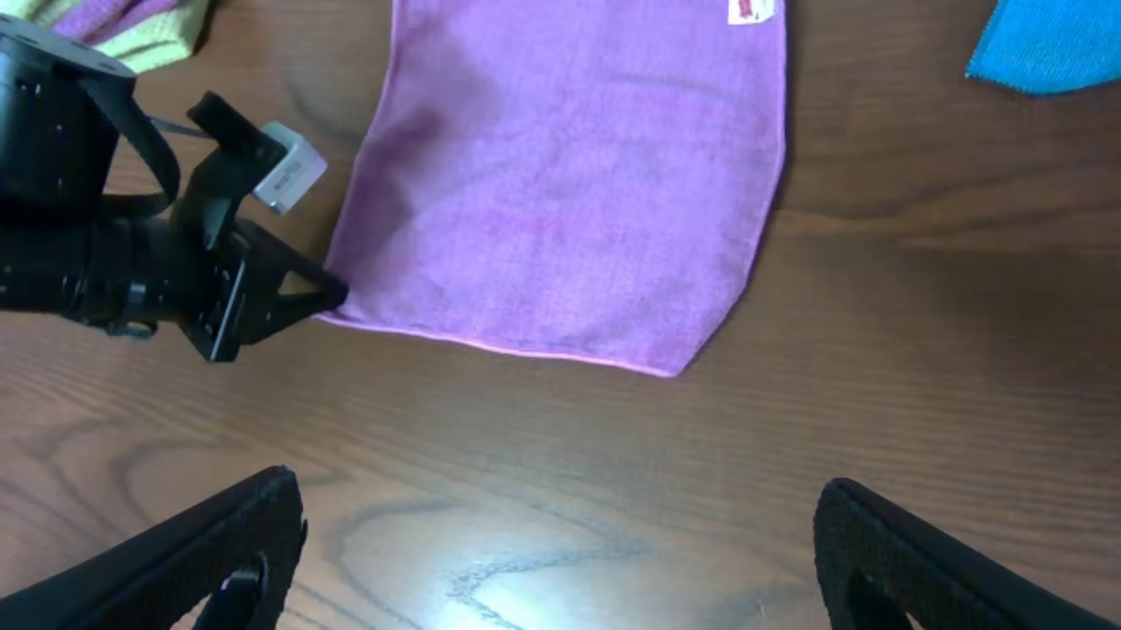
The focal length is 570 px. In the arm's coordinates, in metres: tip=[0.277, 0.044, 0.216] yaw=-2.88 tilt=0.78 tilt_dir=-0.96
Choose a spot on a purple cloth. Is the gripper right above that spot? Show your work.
Purple cloth: pixel (570, 165)
Spot straight below the gripper: (693, 496)
Gap right in the picture ≈ -0.065 m
Gap up in the picture ≈ 0.205 m
Picture right, in the arm's axes = (cos(yaw), sin(yaw)) = (cos(-2.88), sin(-2.88)) = (-0.966, -0.259)
Picture up, in the arm's axes = (-sin(yaw), cos(yaw)) = (0.259, -0.966)
Move = gap right · picture right + gap up · picture up = -0.065 · (-0.966, -0.259) + 0.205 · (0.259, -0.966) = (0.116, -0.181) m
New position = tip + move = (0.277, 0.044) + (0.116, -0.181) = (0.393, -0.137) m
Distance to move = √(0.116² + (-0.181)²) = 0.215 m
Lined up (within 0.02 m)? 0.215 ≥ 0.02, so no
